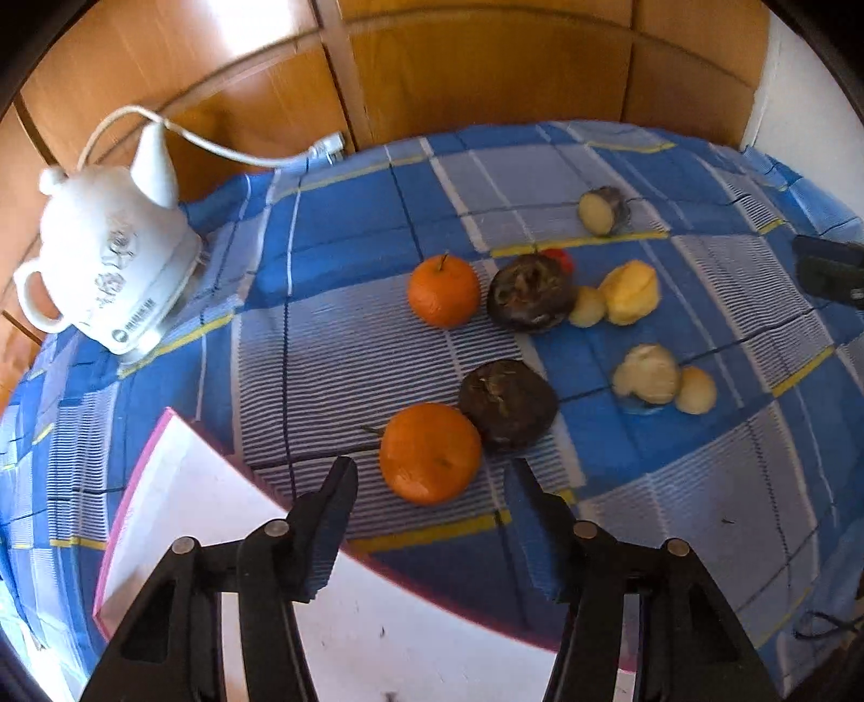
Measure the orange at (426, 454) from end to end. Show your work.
Real size ≈ 4.0 cm
Opposite edges: (379, 454), (481, 454)
Size in the image = 481 − 379 = 102 px
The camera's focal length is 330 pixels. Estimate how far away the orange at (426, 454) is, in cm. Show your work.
Distance = focal length × real size ÷ size in the image = 330 × 4.0 ÷ 102 = 12.9 cm
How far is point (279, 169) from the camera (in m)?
0.314
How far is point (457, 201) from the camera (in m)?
0.240
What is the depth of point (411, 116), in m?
0.302
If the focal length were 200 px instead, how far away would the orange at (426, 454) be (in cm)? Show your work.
Distance = focal length × real size ÷ size in the image = 200 × 4.0 ÷ 102 = 7.8 cm
